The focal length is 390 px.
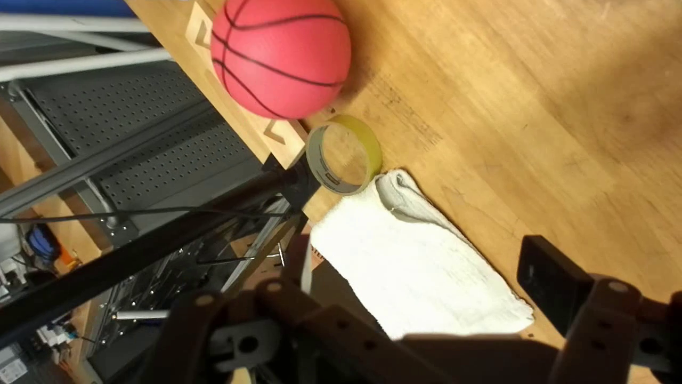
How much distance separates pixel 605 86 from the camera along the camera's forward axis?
0.261 metres

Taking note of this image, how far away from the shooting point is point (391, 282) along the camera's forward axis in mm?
454

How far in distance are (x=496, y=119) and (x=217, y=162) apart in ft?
3.321

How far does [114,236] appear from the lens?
3.088ft

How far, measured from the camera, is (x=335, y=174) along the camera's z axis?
448mm

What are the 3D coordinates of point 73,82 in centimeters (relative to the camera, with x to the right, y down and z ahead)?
(-71.0, -29.4, 103.3)

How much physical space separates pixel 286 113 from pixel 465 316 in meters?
0.275

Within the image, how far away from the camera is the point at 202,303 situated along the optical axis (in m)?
0.105

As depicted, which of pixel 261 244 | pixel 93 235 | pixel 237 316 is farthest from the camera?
pixel 261 244

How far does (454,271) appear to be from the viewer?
393mm

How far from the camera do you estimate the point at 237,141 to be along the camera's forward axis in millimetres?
1258

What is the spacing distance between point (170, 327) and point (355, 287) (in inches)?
16.39

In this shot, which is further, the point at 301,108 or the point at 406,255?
the point at 406,255

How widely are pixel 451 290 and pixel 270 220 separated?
1495mm

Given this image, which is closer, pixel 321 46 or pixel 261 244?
pixel 321 46

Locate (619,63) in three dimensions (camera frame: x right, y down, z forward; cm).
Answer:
(17.8, -8.4, 25.2)

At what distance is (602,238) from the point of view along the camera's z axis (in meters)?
0.302
